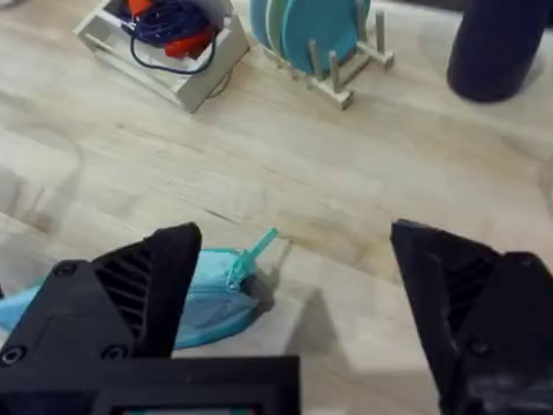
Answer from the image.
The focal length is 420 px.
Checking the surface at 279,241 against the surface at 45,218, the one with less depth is the surface at 279,241.
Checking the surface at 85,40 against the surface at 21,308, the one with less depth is the surface at 21,308.
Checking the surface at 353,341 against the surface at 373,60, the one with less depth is the surface at 353,341.
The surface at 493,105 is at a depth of 41.2 centimetres.
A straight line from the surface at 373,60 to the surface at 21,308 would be 40.9 centimetres long.
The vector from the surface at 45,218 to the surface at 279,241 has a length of 27.1 centimetres.
